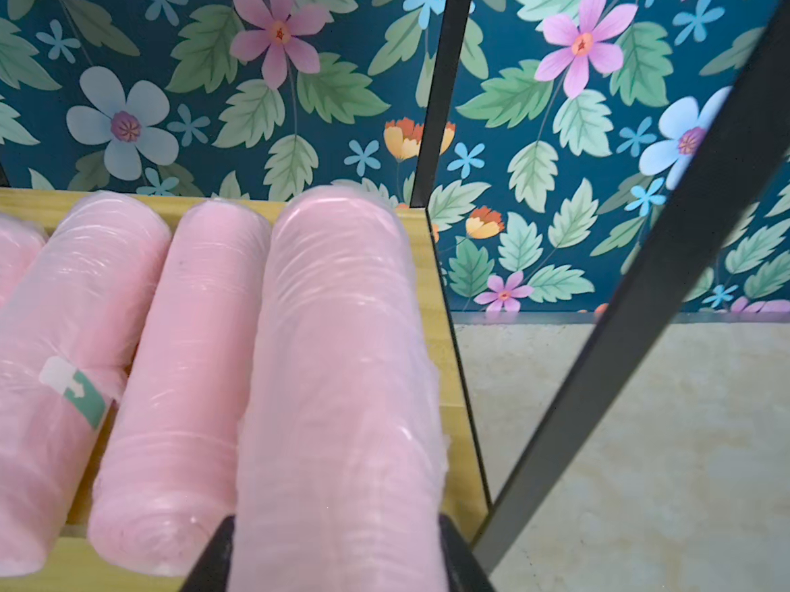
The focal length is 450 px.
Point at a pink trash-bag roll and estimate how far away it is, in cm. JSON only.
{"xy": [168, 472], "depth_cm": 11.7}
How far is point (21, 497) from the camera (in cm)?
12.0
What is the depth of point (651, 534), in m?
0.34
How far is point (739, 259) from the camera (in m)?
0.50
